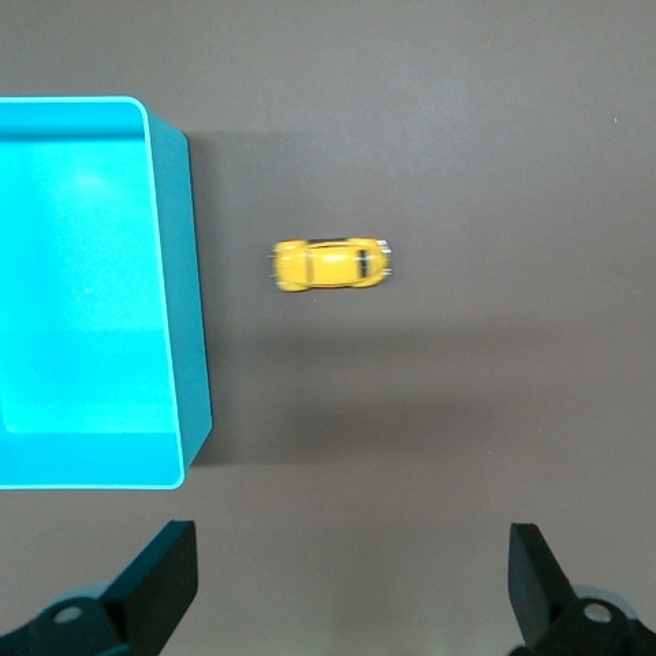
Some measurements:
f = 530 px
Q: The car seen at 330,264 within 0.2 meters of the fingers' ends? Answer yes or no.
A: no
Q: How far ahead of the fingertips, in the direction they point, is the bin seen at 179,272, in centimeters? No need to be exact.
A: 30 centimeters
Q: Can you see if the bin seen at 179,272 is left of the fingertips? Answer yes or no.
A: yes
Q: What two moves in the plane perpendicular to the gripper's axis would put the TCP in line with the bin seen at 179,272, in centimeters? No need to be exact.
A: left: 17 centimeters, up: 9 centimeters
